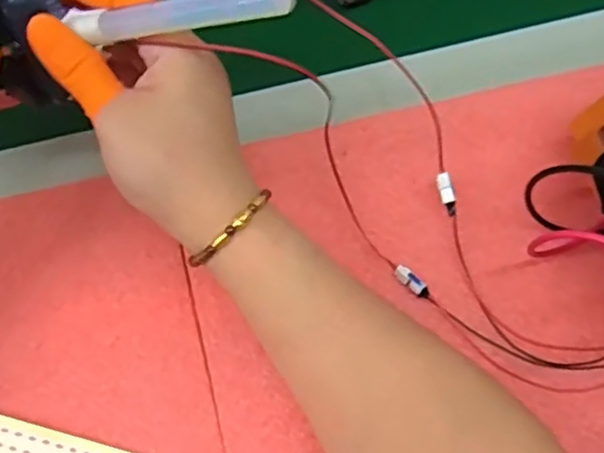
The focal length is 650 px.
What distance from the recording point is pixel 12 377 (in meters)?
0.33

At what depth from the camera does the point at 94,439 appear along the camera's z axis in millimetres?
319

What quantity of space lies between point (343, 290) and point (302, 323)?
0.074 feet

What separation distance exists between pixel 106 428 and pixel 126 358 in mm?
37

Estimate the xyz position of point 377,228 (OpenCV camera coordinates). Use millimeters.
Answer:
(41, 2, 354)

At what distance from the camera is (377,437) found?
0.26 m

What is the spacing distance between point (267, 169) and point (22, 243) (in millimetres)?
138

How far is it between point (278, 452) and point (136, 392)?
80 mm

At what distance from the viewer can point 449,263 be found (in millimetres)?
346

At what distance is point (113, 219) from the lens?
13.88 inches

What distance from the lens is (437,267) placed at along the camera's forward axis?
0.34m

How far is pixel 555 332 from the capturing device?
335 mm

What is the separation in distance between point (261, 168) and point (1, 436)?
19.1cm

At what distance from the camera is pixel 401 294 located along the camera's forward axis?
0.34 m

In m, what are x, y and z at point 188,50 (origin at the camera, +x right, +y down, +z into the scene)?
(-0.046, -0.070, 0.270)

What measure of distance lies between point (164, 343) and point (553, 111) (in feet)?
0.81

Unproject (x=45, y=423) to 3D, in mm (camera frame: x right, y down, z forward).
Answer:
(-131, 100, 320)

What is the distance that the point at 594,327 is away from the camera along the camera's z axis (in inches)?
13.22
